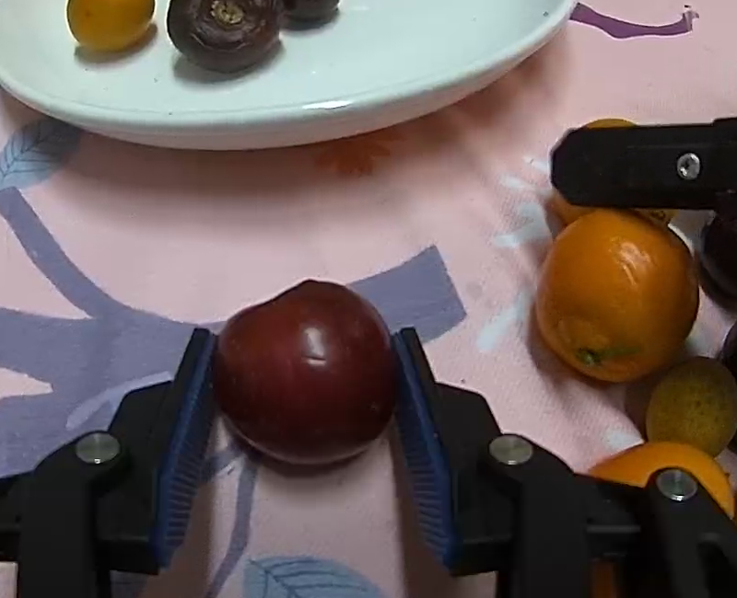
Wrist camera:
**Estimate how far from the lens point 708,278 is.**
Close to 15.0 cm.

**What depth would a depth sensor at the camera report for point 380,323?**
Roughly 11.6 cm from the viewpoint.

**Say which is nearer to the lens: point 579,407 or point 370,579.**
Should be point 370,579.

**Please estimate how far point 579,407 lies from point 313,552.**
Somewhere around 7.0 cm.

**Need depth of point 10,378 from the camera.**
Around 12.9 cm.

**I want to know how far point 380,323 is from point 708,278.**
That's roughly 10.6 cm.

**Which sits closer to the camera, point 313,552 or point 487,364, in this frame?**
The closer one is point 313,552.

**For the log: distance between point 487,364 and point 10,378?**
That's roughly 12.4 cm.

